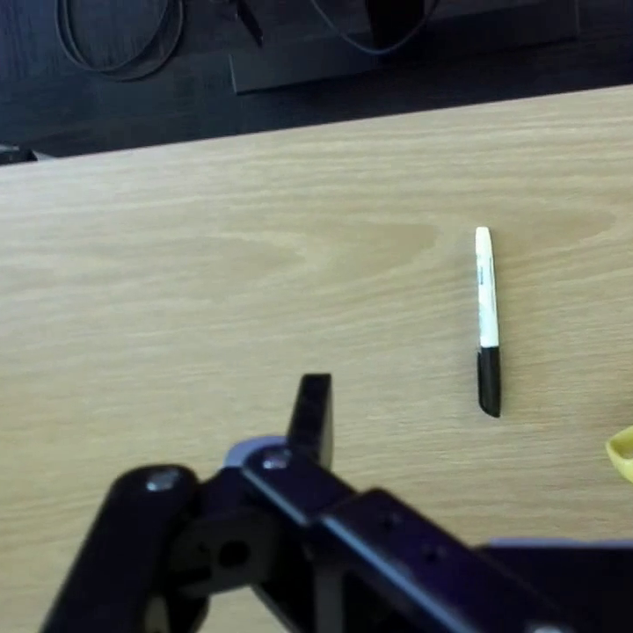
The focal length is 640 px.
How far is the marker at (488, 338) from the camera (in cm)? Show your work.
Physical span ≈ 13.7 cm
Edges: (487, 228), (489, 414)
Span in the image = √((489 − 487)² + (414 − 228)²) = 186 px
Depth = focal length × physical span / span in the image = 640 × 13.7 / 186 = 47.1 cm
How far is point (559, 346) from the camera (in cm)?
47.9
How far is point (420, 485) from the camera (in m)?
0.497
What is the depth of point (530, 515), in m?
0.493
